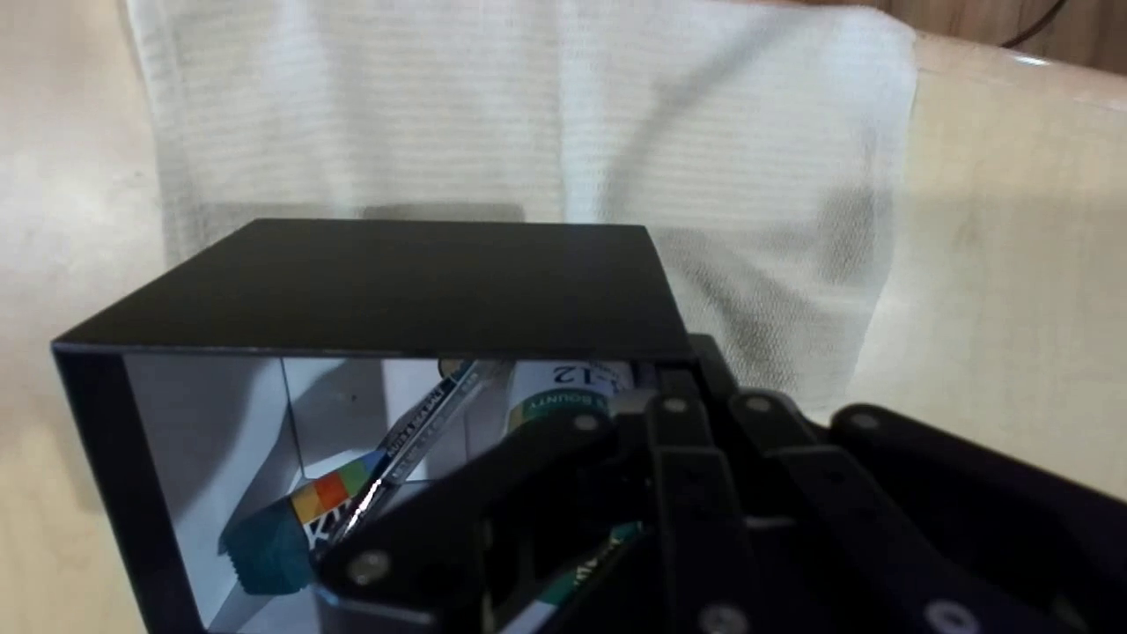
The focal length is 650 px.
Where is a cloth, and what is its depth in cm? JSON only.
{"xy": [404, 106], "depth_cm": 29.3}
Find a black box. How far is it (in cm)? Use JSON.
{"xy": [379, 286], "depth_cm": 17.9}
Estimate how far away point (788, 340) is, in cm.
33.4
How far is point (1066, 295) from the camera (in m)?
0.37
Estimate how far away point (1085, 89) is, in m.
0.35
